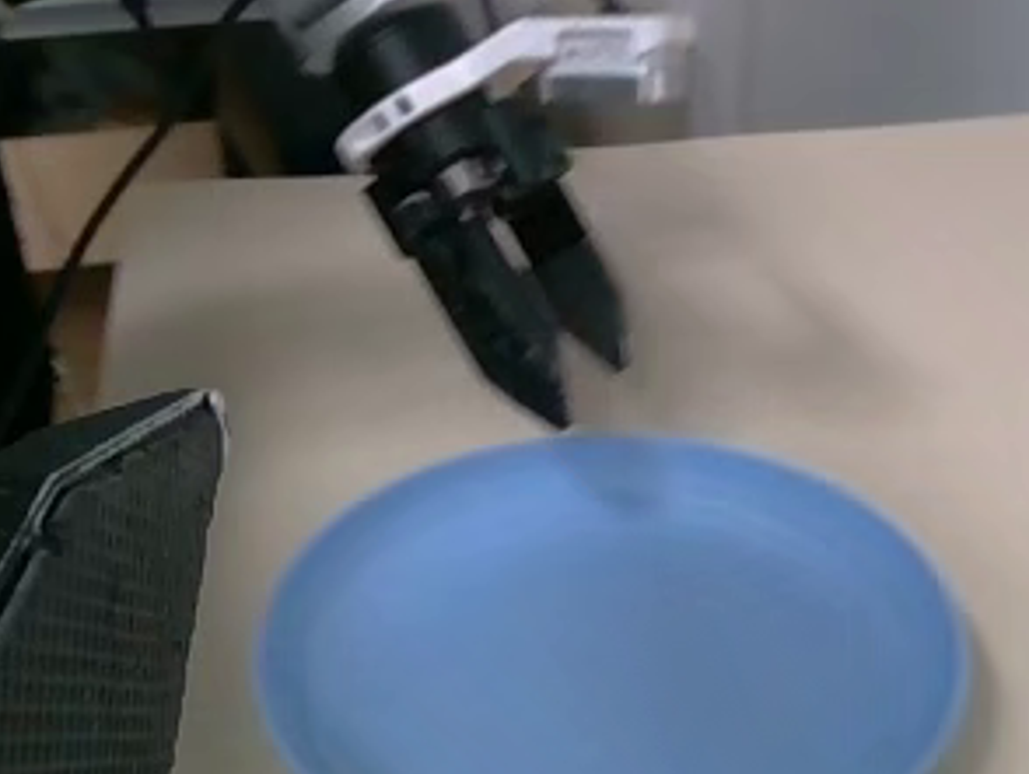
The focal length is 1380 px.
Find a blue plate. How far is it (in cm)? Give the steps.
Location: (589, 674)
Edge pixels: (260, 677), (971, 677)
Apparent span = 971 - 260 = 711 px
True span ≈ 17.8 cm
Distance from the camera = focal length · true span / apparent span = 1380 · 17.8 / 711 = 34.5 cm
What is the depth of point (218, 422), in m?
0.098
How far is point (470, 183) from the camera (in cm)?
41.8
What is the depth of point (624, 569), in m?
0.413
